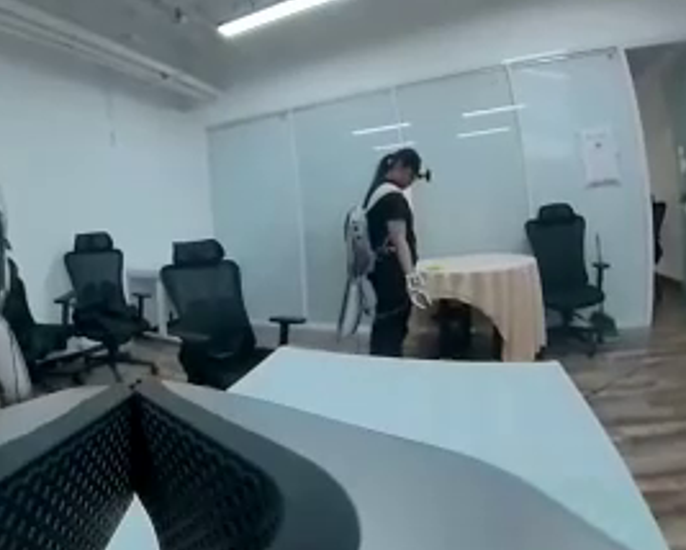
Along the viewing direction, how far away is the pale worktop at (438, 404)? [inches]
The pale worktop at (438, 404) appears at a camera distance of 36.3 inches.
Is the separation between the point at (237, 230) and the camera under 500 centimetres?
yep
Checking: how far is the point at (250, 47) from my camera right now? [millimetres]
In this image, the depth of the point at (250, 47) is roughly 3671 millimetres.
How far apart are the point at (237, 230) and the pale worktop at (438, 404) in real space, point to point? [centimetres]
The pale worktop at (438, 404) lies at a distance from the point at (237, 230) of about 341.9 centimetres.
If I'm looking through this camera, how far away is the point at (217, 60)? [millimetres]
Looking through the camera, the point at (217, 60) is about 3770 millimetres away.
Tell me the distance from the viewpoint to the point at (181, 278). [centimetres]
From the lens, the point at (181, 278) is about 204.8 centimetres away.
